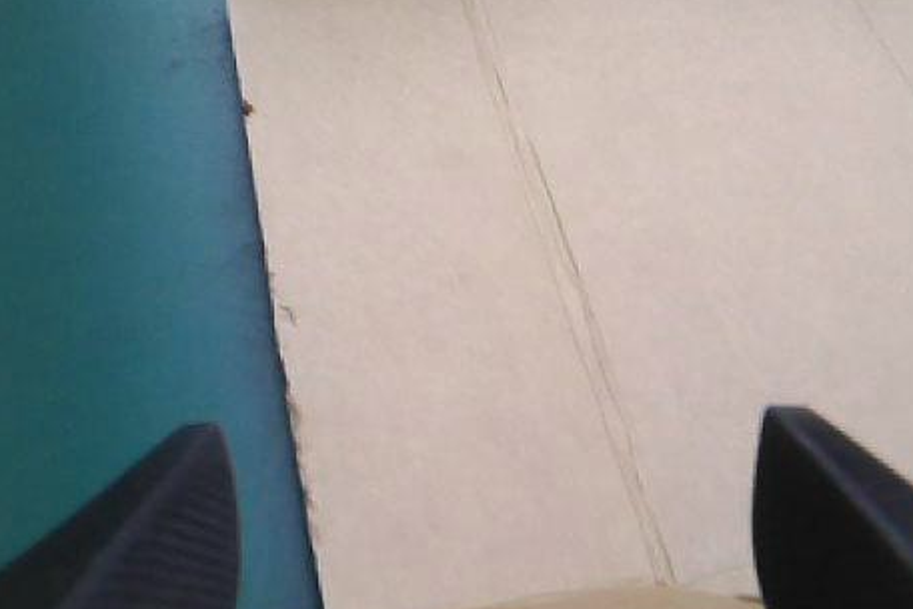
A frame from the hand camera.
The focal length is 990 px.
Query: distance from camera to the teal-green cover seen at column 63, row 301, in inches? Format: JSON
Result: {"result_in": 12.6}
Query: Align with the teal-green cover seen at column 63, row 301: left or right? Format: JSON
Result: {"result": "left"}
